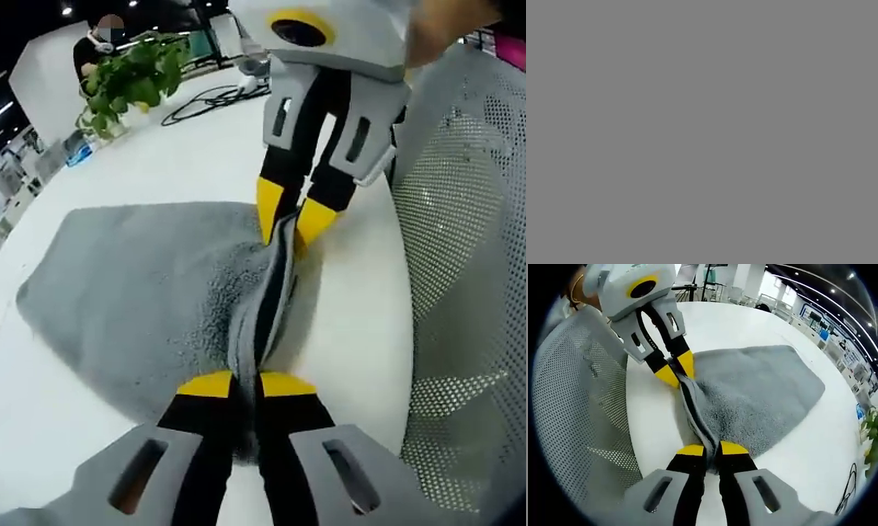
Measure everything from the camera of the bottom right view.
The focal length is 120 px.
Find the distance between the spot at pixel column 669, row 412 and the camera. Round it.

Looks like 15 centimeters.

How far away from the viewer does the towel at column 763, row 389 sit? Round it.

Its depth is about 18 centimeters.

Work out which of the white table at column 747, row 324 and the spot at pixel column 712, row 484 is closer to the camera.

Should be the spot at pixel column 712, row 484.

